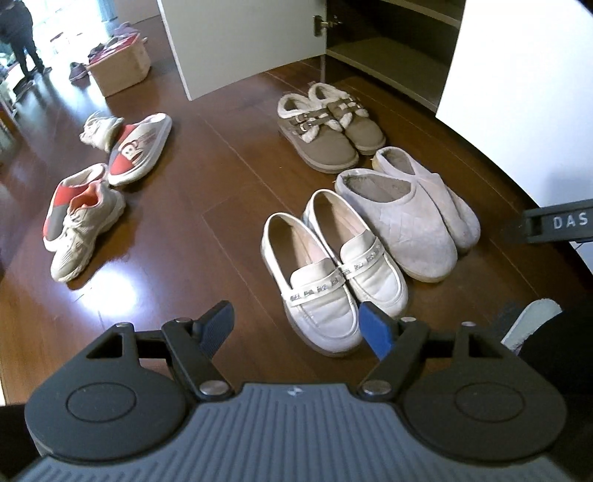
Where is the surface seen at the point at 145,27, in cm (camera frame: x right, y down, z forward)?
(-131.6, -185.6, 160.2)

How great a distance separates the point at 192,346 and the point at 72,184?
722 millimetres

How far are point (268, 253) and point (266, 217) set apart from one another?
0.13 meters

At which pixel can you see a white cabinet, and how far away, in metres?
(389, 48), 0.638 metres

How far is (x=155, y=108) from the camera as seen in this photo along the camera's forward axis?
0.77 metres

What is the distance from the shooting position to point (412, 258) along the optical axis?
0.42m

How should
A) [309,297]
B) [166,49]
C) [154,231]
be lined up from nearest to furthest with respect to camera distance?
[309,297]
[154,231]
[166,49]

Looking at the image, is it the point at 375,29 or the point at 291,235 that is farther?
the point at 375,29

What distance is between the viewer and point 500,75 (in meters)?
0.30

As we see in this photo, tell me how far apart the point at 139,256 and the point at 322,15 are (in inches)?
28.07

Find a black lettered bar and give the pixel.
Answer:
[556,223]

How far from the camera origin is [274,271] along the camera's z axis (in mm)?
405

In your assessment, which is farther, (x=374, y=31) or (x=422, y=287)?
(x=374, y=31)

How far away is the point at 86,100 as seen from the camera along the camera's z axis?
932 mm

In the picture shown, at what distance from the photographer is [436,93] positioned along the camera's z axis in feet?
1.68

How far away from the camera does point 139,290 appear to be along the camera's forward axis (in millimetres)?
455

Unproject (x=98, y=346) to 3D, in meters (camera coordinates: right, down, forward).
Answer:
(-0.068, 0.036, 0.073)

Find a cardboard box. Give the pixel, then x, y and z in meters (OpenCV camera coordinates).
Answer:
(122,67), at (-0.720, -0.721, 0.816)

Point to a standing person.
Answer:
[22,37]

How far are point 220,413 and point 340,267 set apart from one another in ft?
1.17

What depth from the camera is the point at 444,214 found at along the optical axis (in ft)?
1.43
